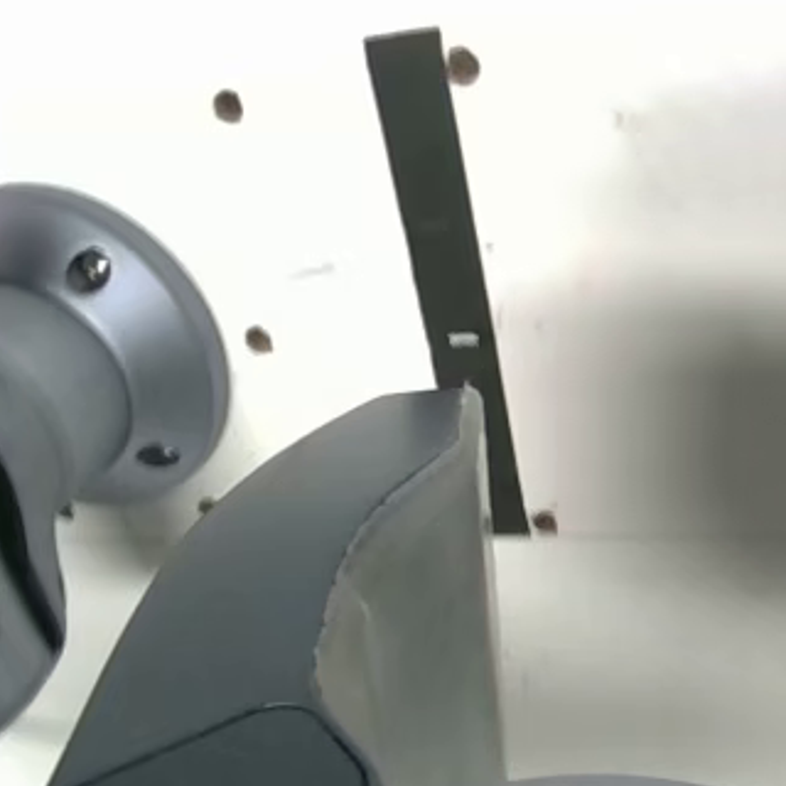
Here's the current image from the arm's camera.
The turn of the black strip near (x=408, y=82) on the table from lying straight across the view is 77 degrees.
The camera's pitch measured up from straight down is 32 degrees.
